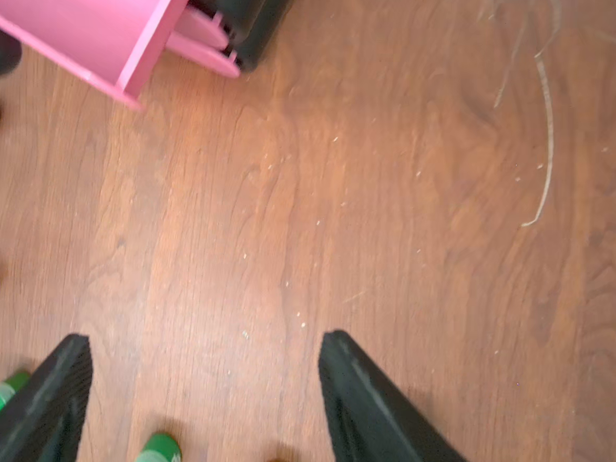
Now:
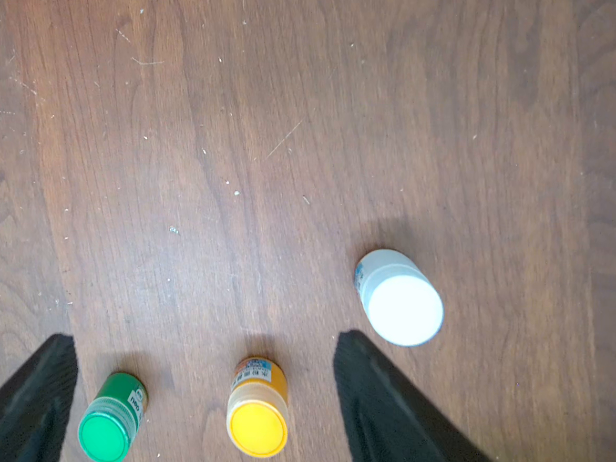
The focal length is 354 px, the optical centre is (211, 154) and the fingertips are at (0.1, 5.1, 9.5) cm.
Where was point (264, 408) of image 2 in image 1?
out of view
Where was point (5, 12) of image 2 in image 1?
[168, 128]
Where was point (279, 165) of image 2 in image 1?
[342, 316]
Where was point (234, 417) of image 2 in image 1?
out of view
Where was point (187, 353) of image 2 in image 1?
[225, 439]
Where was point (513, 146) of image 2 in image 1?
[524, 371]
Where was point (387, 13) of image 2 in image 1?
[449, 238]
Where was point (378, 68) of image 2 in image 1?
[434, 274]
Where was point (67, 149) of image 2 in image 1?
[181, 240]
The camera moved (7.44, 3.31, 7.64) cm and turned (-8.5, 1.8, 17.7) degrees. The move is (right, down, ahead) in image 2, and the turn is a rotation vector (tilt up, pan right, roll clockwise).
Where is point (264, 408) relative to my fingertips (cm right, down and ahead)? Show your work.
Match in image 1: out of view, so can't triangulate
Depth: about 18.7 cm
Right of the camera: about 2.8 cm
Down from the camera: about 12.6 cm
Offset = (right, down, depth) - fingertips = (2.8, 12.6, 18.7) - (0.1, 5.1, 9.5) = (2.7, 7.5, 9.2) cm
Would the fingertips close on that exact spot? no
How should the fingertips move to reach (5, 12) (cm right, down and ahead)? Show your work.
Match in image 1: (168, 128)
Lens distortion: small
With the camera's turn undone = (168, 128) rotated by (8.5, -1.8, -17.7) degrees = (142, 91)
Parallax in x = 142 - 5 = 137 px
Pixels from centre = 142 - 211 = -69 px
Depth = (focal length * move right - pixels from centre * move ahead) / parallax = (354 * 7.44 - (-69) * 7.64) / 137 = (2633.76 - (-527.16)) / 137 = 3160.92 / 137 = 23.1 cm
Right of the camera: about -13.4 cm
Down from the camera: about -8.6 cm
Offset = (right, down, depth) - fingertips = (-13.4, -8.6, 23.1) - (0.1, 5.1, 9.5) = (-13.5, -13.7, 13.6) cm
Would the fingertips close on that exact spot? no
